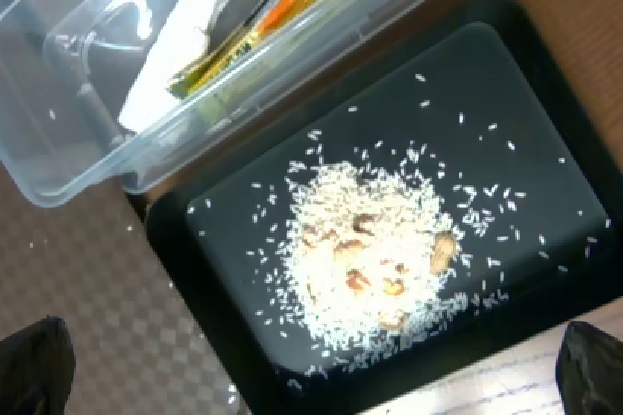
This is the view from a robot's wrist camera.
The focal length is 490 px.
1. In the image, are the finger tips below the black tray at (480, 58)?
Yes.
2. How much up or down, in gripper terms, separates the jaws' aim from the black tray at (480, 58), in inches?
Up: 0.6 in.
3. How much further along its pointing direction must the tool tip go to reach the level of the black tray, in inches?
9.4 in.
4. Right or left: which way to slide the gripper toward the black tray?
Right.
